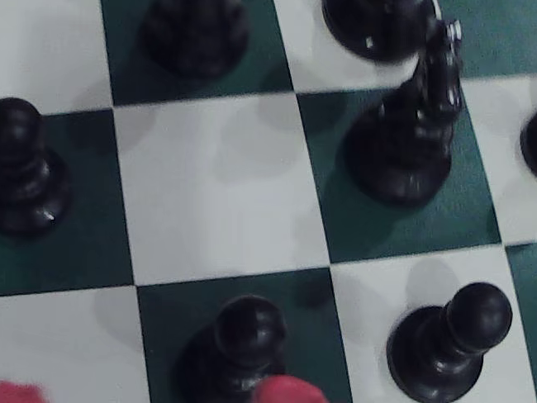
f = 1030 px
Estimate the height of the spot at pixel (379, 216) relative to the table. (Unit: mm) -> Its height is 0 mm.
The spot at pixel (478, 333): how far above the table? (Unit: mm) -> It's 29 mm up.
